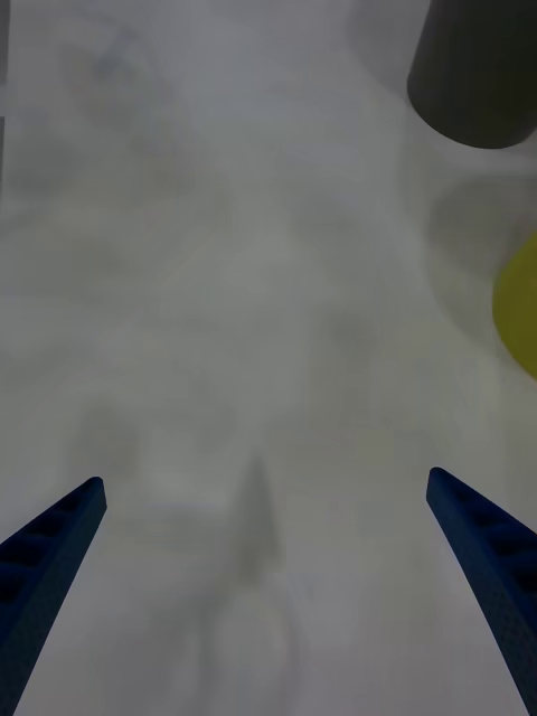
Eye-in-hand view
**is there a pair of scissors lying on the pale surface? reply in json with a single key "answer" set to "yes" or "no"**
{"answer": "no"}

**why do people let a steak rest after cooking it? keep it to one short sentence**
resting helps the meat hold on to its juices when you cut it.

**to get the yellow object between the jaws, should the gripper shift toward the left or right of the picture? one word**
right

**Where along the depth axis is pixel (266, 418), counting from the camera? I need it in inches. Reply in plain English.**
Pixel (266, 418) sits 13.4 in from the camera.

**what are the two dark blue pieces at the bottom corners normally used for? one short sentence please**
they're used for gripping and picking things up.

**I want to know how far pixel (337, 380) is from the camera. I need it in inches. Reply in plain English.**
The z-distance from the camera to pixel (337, 380) is 14.2 in.

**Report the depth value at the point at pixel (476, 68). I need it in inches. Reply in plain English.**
The distance between the lens and the point at pixel (476, 68) is 16.7 in.

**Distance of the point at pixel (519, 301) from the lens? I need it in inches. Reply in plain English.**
The point at pixel (519, 301) has a depth from the camera of 14.7 in.

